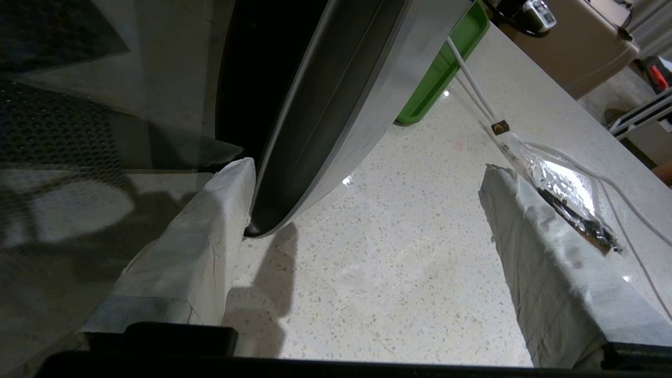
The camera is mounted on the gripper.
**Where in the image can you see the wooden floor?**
not found

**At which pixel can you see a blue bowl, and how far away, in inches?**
blue bowl not found

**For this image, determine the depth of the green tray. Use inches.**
18.0 inches

